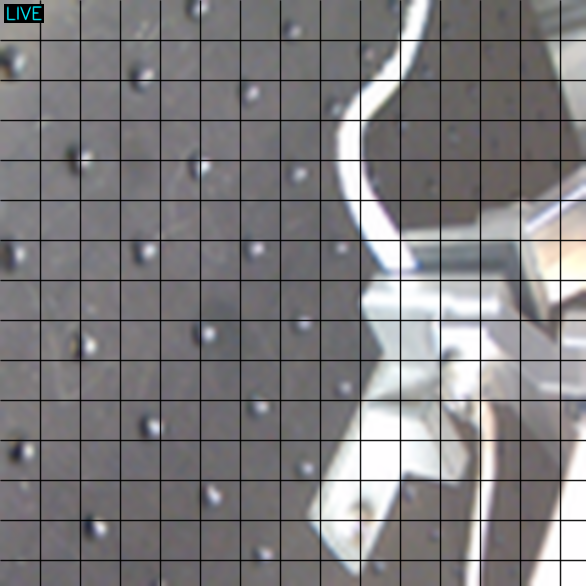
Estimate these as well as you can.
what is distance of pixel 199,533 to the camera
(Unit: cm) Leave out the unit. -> 15.9
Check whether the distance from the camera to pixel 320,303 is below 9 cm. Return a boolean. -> False
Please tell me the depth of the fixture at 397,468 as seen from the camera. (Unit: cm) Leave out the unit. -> 20.8
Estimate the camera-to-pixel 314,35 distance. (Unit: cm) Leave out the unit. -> 18.8
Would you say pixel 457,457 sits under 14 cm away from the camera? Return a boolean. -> False
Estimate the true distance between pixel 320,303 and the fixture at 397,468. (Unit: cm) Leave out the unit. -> 5.8
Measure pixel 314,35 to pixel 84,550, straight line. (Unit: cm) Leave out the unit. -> 13.9
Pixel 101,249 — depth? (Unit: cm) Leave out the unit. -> 14.2
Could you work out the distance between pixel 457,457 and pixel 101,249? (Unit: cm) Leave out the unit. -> 12.6
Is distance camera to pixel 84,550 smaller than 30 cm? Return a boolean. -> True
